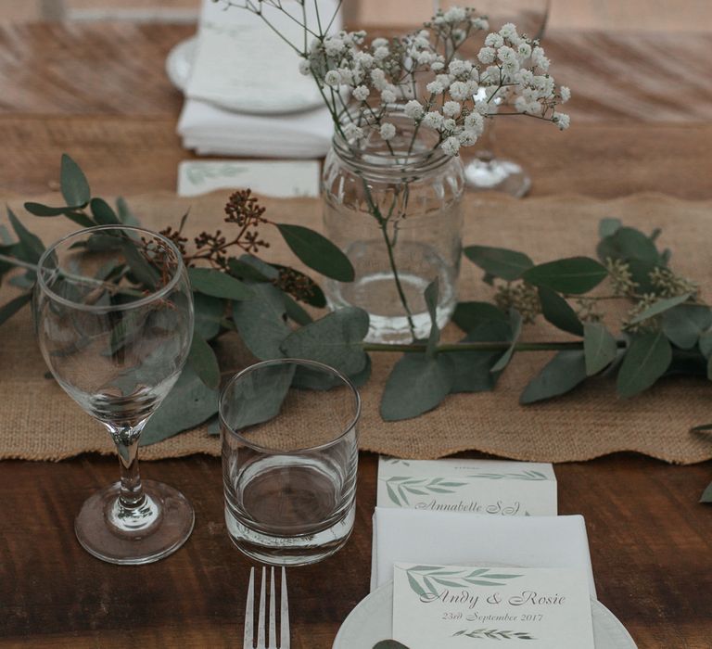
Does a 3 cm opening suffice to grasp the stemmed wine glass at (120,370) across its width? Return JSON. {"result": false}
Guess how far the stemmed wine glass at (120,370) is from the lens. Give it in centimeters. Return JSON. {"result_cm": 81.0}
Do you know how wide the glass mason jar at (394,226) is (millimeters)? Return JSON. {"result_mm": 86}
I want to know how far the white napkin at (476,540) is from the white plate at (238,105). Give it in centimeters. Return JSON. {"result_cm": 49.3}
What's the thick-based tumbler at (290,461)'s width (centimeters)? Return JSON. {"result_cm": 7.4}
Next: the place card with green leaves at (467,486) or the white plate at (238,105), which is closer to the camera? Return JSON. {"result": "place card with green leaves"}
